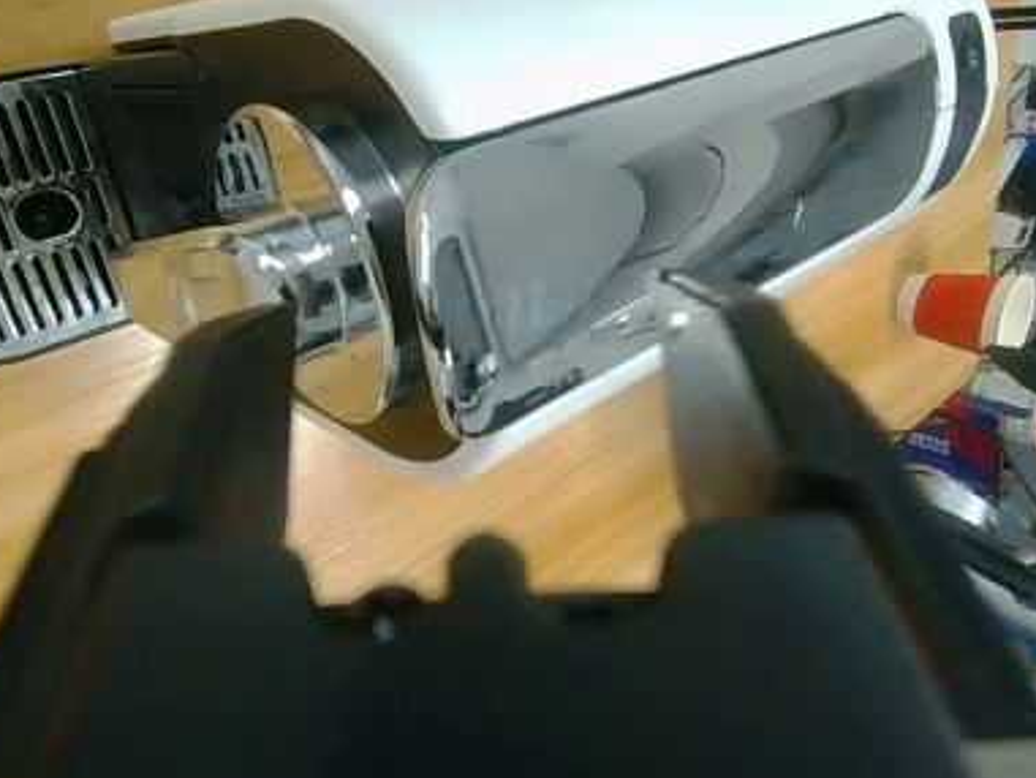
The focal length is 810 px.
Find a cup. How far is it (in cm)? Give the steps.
Position in the image: (966, 311)
Edges: (968, 276), (968, 349)
Size in the image = 349 - 276 = 73 px
Real size ~ 6.5 cm
Distance = focal length * real size / size in the image = 810 * 6.5 / 73 = 72.1 cm
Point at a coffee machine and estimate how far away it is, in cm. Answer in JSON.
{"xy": [452, 156], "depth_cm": 13.2}
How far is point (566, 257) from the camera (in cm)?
15.2
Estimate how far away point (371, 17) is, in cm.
13.4
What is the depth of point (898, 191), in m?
0.220
